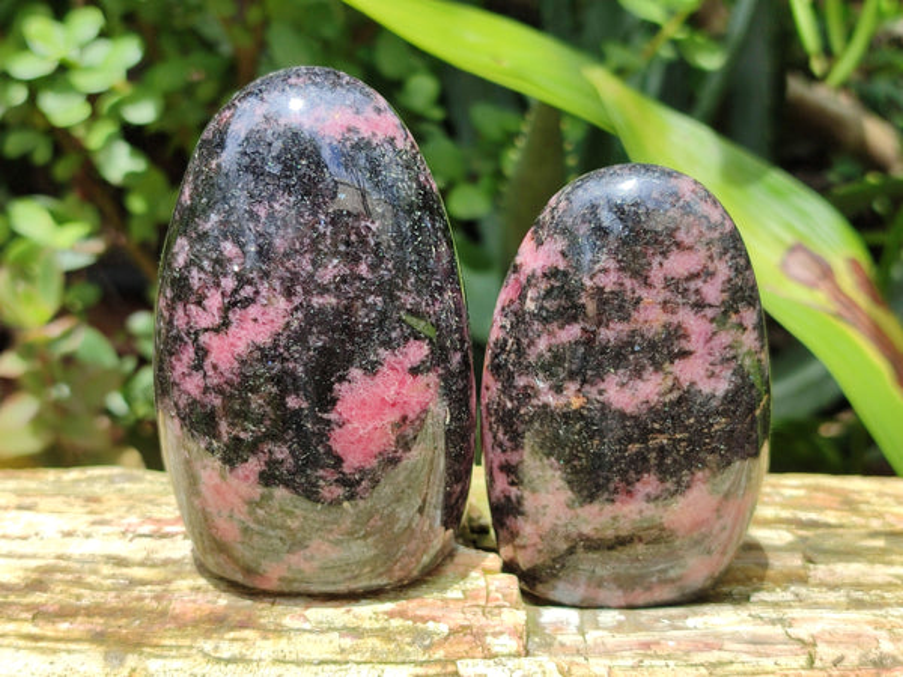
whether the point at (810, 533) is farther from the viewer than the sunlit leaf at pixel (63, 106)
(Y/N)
N
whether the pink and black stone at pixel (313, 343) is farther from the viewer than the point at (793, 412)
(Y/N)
N
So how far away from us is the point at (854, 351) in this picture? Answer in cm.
The camera is 38.9 cm from the point at (854, 351).
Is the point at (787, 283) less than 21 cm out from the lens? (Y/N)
N
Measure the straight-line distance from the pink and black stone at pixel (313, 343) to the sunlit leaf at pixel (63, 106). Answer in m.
That's roughly 0.171 m.
